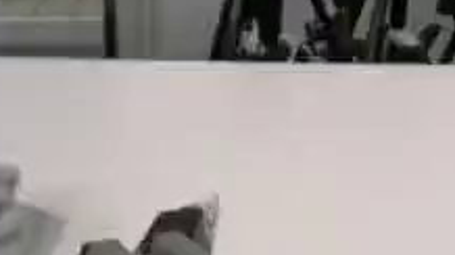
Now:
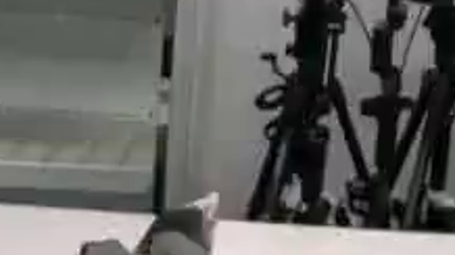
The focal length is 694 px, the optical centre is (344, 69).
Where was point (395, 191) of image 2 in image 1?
[356, 32]
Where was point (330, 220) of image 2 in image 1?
[291, 61]
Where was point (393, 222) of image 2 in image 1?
[354, 60]
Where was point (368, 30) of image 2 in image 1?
out of view
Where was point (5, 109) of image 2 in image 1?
out of view
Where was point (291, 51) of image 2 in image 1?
out of view
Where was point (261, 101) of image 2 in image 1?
out of view
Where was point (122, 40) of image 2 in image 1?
out of view
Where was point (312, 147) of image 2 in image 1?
out of view
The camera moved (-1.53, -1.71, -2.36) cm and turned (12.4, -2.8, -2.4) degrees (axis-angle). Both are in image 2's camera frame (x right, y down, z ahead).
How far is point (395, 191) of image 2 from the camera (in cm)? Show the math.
Same point in image 1: (356, 32)
Lens distortion: small
With the camera's turn undone = (356, 32) rotated by (-12.4, 2.8, 2.4) degrees = (389, 185)
Shift in x = 389 − 395 = -6 px, too small to triangulate
Estimated depth ≈ 131.5 cm
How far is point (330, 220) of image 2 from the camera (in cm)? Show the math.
Same point in image 1: (291, 61)
Lens distortion: small
With the camera's turn undone = (291, 61) rotated by (-12.4, 2.8, 2.4) degrees = (322, 211)
Shift in y = 211 − 220 = -9 px, too small to triangulate
Estimated depth ≈ 121.1 cm
